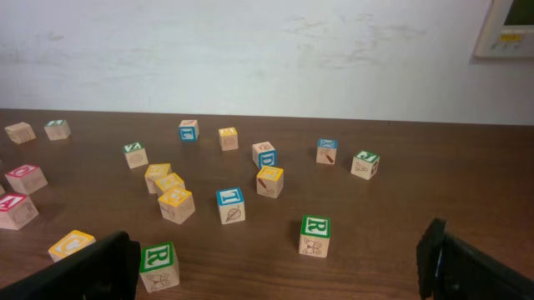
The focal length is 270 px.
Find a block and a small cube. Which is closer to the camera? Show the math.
Block: at (314, 244), depth ≈ 28.5 cm
Small cube: at (27, 179), depth ≈ 38.4 cm
Comparison: 28.5 < 38.4
Closer to the camera: block
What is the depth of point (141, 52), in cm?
58.3
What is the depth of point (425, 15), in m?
0.499
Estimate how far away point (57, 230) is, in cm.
32.9
